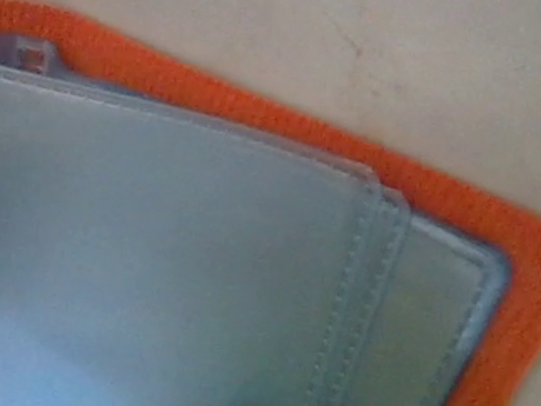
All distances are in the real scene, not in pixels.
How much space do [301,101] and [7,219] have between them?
1.78 inches

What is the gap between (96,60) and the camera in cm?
8.8

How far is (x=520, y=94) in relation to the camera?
0.07m

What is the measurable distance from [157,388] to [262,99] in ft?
0.14

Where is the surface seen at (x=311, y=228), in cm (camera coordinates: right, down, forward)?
(0.5, 0.3, 7.8)

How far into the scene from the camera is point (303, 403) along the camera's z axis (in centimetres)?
8.6

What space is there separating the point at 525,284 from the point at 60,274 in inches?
2.38

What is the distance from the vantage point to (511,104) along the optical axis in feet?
0.23

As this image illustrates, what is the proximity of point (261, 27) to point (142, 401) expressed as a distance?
0.182 ft

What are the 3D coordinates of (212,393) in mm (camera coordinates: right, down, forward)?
(-8, 27, 90)

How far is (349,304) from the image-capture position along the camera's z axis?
0.08 m

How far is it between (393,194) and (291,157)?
0.01 meters

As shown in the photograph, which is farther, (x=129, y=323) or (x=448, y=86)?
(x=129, y=323)

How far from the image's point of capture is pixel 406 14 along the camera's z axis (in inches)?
2.78

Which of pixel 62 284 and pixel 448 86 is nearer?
pixel 448 86

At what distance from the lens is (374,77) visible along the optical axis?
74 millimetres

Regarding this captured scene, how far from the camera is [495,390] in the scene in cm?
7.7

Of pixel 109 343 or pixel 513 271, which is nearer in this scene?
pixel 513 271

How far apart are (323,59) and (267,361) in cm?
3.9

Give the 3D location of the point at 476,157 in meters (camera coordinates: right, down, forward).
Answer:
(0.022, -0.005, 0.071)

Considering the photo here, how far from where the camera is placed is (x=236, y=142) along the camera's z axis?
0.08 meters
